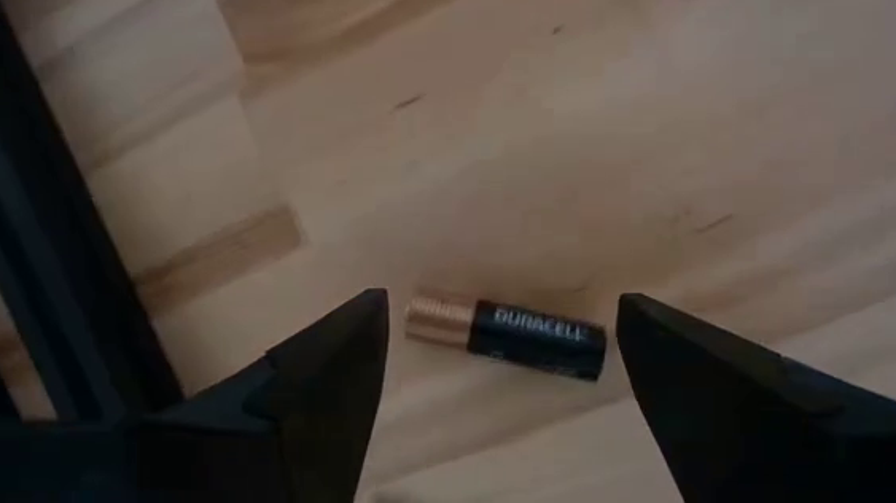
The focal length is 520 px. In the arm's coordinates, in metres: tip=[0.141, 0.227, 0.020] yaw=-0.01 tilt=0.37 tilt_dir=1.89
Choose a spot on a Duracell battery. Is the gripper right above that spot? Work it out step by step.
Duracell battery: pixel (556, 344)
Going straight down, the gripper lands at: (506, 296)
Gap right in the image ≈ 0.012 m
Gap up in the image ≈ -0.011 m
Image right, in the arm's axes = (cos(yaw), sin(yaw)) = (cos(-0.01), sin(-0.01)) = (1.000, -0.010)
Image up, in the arm's axes = (-sin(yaw), cos(yaw)) = (0.010, 1.000)
Move = gap right · image right + gap up · image up = 0.012 · (1.000, -0.010) + (-0.011) · (0.010, 1.000) = (0.012, -0.011) m
Goal = tip + move = (0.141, 0.227) + (0.012, -0.011) = (0.153, 0.216) m
Length of the move = √(0.012² + (-0.011)²) = 0.016 m
Lined up (within 0.02 m)? 0.016 < 0.02, so yes
